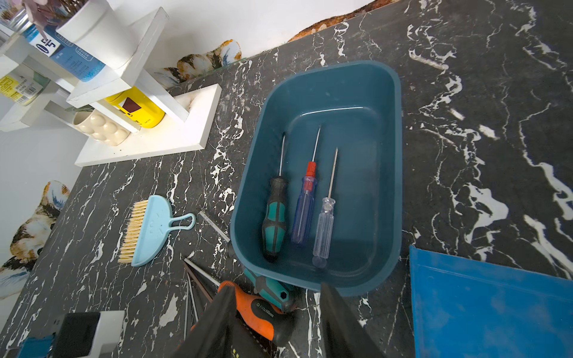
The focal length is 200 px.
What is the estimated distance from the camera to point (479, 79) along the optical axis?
248mm

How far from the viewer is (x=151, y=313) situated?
11.78 inches

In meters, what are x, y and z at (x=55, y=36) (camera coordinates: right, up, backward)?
(-0.293, 0.179, -0.263)

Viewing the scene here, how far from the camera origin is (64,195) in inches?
24.03

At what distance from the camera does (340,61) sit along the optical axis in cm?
35.6

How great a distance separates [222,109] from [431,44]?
1.241 ft

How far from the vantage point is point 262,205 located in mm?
267

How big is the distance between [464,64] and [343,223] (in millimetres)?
254

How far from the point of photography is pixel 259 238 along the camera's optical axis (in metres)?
0.252

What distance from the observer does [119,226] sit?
414mm

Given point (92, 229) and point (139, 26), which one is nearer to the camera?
point (139, 26)

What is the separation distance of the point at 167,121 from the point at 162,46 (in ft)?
0.670

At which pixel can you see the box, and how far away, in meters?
(366,101), 0.281 meters

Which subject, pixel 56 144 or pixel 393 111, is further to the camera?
pixel 56 144

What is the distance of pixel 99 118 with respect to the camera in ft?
1.539

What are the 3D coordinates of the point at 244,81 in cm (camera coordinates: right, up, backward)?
(-7.5, 20.9, -44.9)

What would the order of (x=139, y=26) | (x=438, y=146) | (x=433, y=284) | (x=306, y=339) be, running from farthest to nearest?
(x=139, y=26) → (x=438, y=146) → (x=306, y=339) → (x=433, y=284)

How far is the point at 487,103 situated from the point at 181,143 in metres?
0.485
